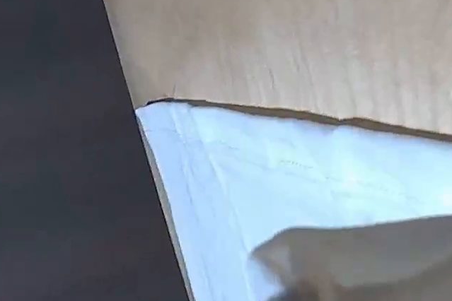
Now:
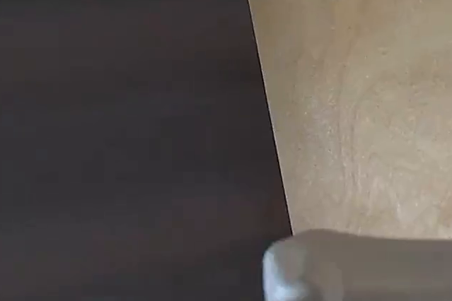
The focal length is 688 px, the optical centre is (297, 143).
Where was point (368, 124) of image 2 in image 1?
[133, 28]
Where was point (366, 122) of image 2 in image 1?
[133, 27]
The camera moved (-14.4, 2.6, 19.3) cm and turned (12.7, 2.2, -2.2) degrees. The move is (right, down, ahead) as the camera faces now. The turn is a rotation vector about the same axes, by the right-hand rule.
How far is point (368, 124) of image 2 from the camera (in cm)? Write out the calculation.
Match in image 1: (133, 28)
Lens distortion: small
With the camera's turn undone = (133, 28) rotated by (-12.7, -2.2, 2.2) degrees = (109, 175)
Disparity in x = 109 - 368 = -259 px
Pixels from centre = 109 - 297 = -188 px
Depth = (focal length · move right - pixels from centre · move ahead) / disparity = (688 · (-14.4) - (-188) · 19.3) / (-259) = (-9907.2 - (-3628.4)) / (-259) = -6278.8 / (-259) = 24.2 cm
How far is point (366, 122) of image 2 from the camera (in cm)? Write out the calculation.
Match in image 1: (133, 27)
Lens distortion: small
With the camera's turn undone = (133, 27) rotated by (-12.7, -2.2, 2.2) degrees = (109, 174)
Disparity in x = 109 - 366 = -257 px
Pixels from centre = 109 - 297 = -188 px
Depth = (focal length · move right - pixels from centre · move ahead) / disparity = (688 · (-14.4) - (-188) · 19.3) / (-257) = (-9907.2 - (-3628.4)) / (-257) = -6278.8 / (-257) = 24.4 cm
